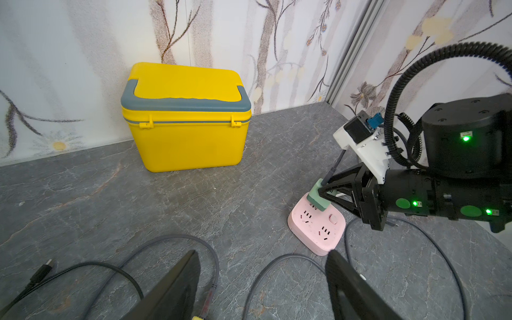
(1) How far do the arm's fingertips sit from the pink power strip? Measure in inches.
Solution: 11.1
